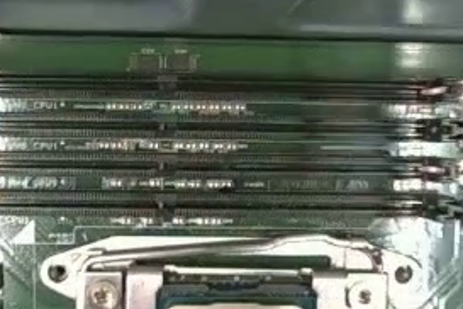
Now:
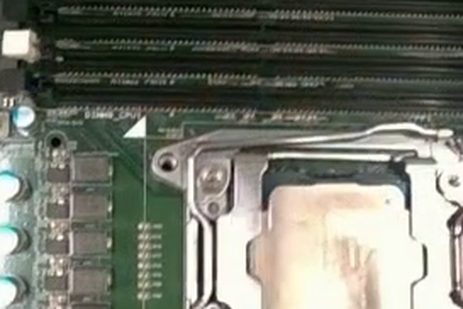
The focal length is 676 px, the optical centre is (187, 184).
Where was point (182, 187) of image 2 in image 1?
[73, 298]
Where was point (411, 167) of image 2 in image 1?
[319, 281]
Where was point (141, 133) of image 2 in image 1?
[29, 238]
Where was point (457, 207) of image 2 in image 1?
out of view
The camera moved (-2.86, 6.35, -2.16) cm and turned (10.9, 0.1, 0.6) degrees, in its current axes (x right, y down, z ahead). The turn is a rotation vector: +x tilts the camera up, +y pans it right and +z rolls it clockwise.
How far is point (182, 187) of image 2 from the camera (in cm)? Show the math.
Match in image 1: (73, 298)
Lens distortion: small
Corrected for the turn = (73, 298) rotated by (-10.9, -0.1, -0.6) degrees = (68, 438)
Disparity in y = 438 - 187 = 251 px
Pixels from centre = 438 - 184 = 254 px
Depth = (focal length · move down - pixels from centre · move ahead) / disparity = (676 · 6.35 - 254 · (-2.16)) / 251 = (4292.6 - (-548.64)) / 251 = 4841.24 / 251 = 19.3 cm
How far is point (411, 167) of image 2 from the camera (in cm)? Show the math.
Match in image 1: (319, 281)
Lens distortion: small
Corrected for the turn = (319, 281) rotated by (-10.9, -0.1, -0.6) degrees = (326, 416)
Disparity in y = 416 - 167 = 249 px
Pixels from centre = 416 - 184 = 232 px
Depth = (focal length · move down - pixels from centre · move ahead) / disparity = (676 · 6.35 - 232 · (-2.16)) / 249 = (4292.6 - (-501.12)) / 249 = 4793.72 / 249 = 19.3 cm
